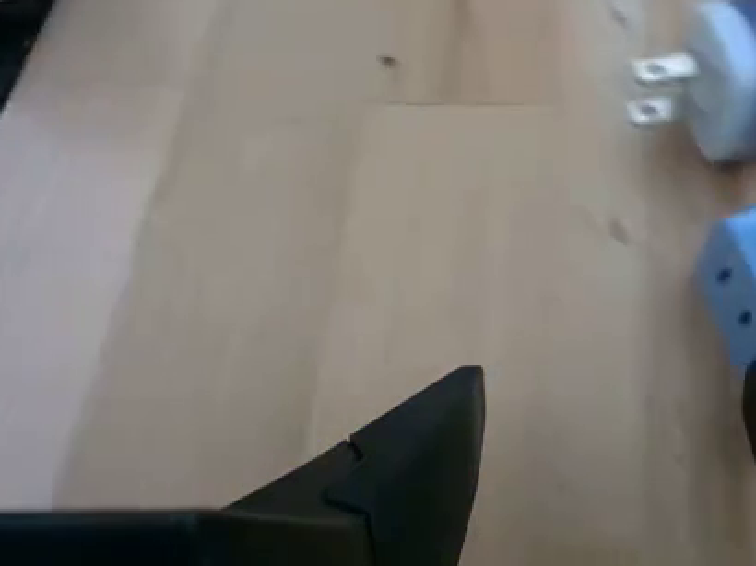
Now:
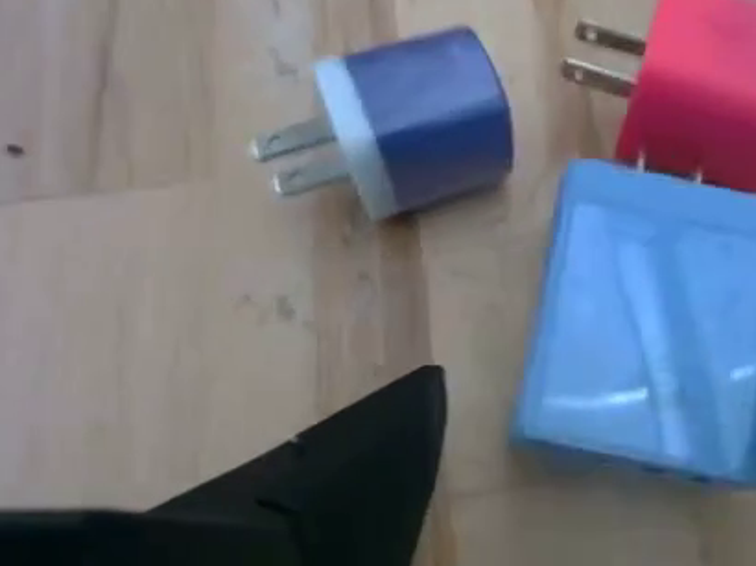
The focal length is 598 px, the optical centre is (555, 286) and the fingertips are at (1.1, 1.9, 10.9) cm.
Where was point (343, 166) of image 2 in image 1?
[707, 105]
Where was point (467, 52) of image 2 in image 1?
out of view
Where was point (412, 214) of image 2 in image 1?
[739, 164]
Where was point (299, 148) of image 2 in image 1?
[666, 83]
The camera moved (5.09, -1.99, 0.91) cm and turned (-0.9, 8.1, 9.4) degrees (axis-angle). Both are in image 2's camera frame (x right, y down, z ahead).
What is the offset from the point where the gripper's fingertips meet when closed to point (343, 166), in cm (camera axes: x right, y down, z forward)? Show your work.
Match in image 1: (707, 105)
Lens distortion: small
Without the rotation = (707, 105) rotated by (0.9, -8.1, -9.4) degrees = (589, 84)
Parallax in x = 589 - 343 = 246 px
Pixels from centre = 589 - 555 = 34 px
Depth = (focal length * move right - pixels from centre * move ahead) / parallax = (598 * 5.09 - 34 * 0.91) / 246 = (3043.82 - 30.94) / 246 = 3012.88 / 246 = 12.2 cm
Right of the camera = (x - centre x) * depth / focal length = (343 - 555) * 12.2 / 598 = -4.3 cm
Down from the camera = (y - centre y) * depth / focal length = (166 - 286) * 12.2 / 598 = -2.4 cm
From the fingertips = (right, down, depth) - fingertips = (-4.3, -2.4, 12.2) - (1.1, 1.9, 10.9) = (-5.4, -4.3, 1.3) cm
Would closing now pinch that exact spot? no
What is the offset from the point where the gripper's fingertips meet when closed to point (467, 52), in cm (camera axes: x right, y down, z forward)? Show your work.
Match in image 1: out of view, so can't triangulate
Estimated depth ~ 12.0 cm
Right of the camera = (x - centre x) * depth / focal length = (467 - 555) * 12.0 / 598 = -1.8 cm
Down from the camera = (y - centre y) * depth / focal length = (52 - 286) * 12.0 / 598 = -4.7 cm
From the fingertips = (right, down, depth) - fingertips = (-1.8, -4.7, 12.0) - (1.1, 1.9, 10.9) = (-2.9, -6.6, 1.1) cm
Would closing now pinch that exact spot? no
